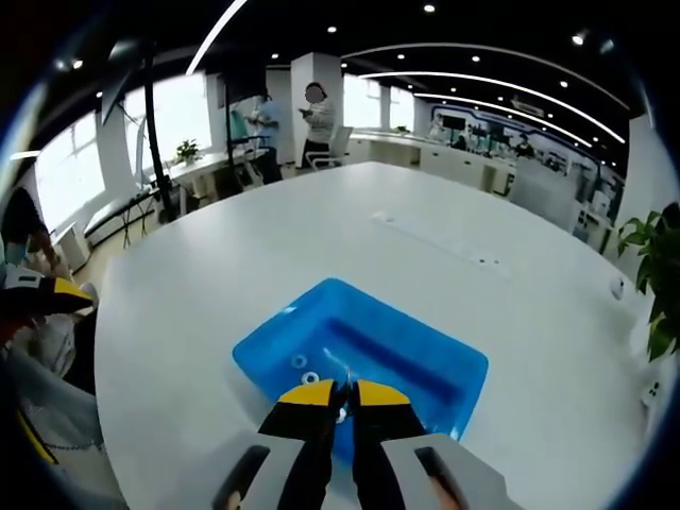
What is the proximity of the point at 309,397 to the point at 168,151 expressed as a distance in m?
4.36

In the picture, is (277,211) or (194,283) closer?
(194,283)

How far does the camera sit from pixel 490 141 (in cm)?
318.4

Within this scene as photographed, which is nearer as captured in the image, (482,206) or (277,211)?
(277,211)

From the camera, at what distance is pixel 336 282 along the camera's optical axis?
212 mm

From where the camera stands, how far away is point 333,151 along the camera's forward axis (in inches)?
77.18

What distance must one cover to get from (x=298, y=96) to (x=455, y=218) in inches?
131.52

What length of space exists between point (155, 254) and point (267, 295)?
325 mm

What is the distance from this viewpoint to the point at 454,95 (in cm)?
374.9

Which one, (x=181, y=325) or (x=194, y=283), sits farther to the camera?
(x=194, y=283)

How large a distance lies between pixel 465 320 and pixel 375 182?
0.58 metres

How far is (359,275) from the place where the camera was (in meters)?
0.30

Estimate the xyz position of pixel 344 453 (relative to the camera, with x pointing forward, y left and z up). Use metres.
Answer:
(0.125, -0.001, -0.133)

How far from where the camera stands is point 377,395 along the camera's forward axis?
0.08 metres

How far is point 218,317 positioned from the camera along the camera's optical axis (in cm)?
24.0

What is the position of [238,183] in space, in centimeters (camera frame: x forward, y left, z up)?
(182.7, 97.1, 81.5)

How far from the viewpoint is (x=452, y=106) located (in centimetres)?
413.1
